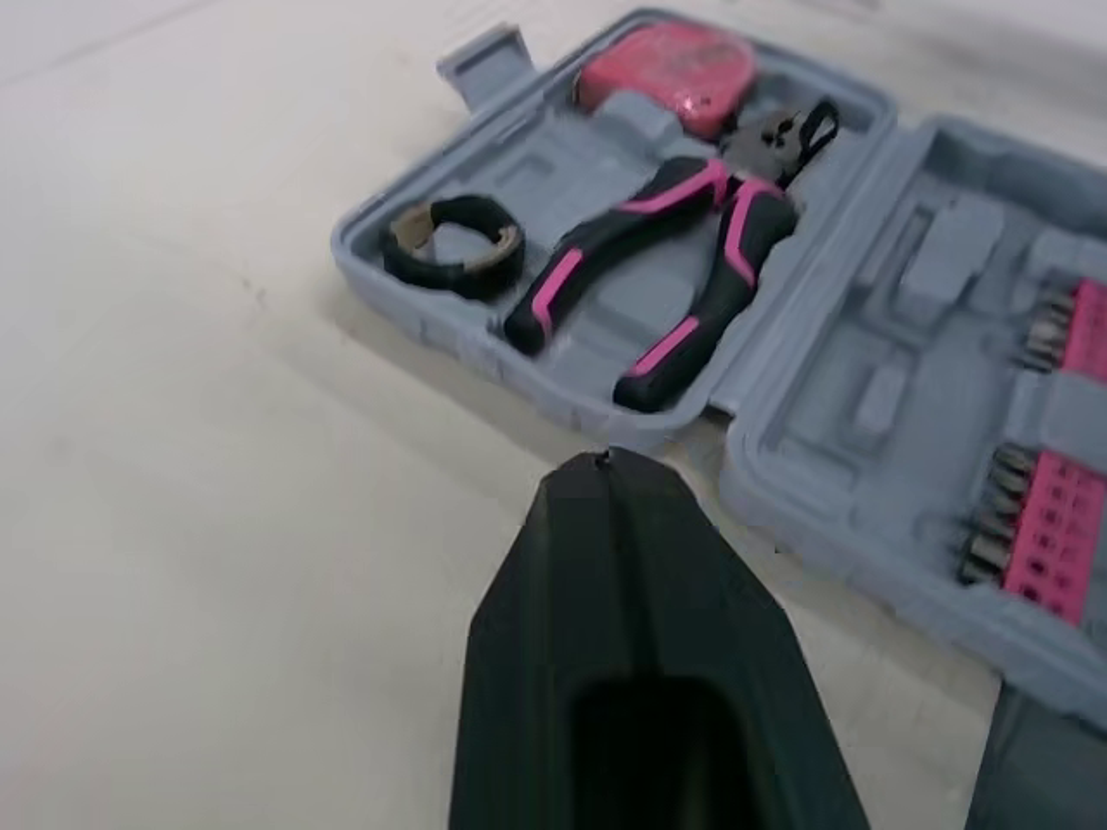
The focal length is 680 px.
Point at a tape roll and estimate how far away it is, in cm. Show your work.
Position in the image: (454, 270)
Endpoints: (379, 248), (524, 248)
Span in pixels = 524 − 379 = 145 px
Physical span ≈ 4.3 cm
Distance = focal length × physical span / span in pixels = 680 × 4.3 / 145 = 20.2 cm
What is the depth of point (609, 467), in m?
0.084
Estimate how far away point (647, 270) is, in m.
0.216
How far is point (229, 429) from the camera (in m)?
0.181
